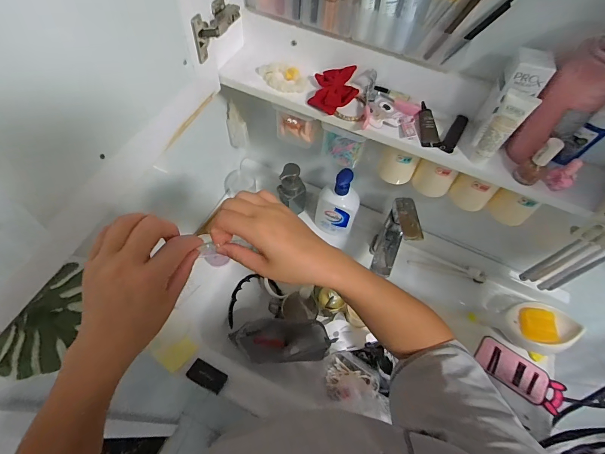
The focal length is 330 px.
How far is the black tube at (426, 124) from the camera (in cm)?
48.7
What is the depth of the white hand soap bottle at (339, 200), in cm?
72.0
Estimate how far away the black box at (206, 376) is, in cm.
61.0
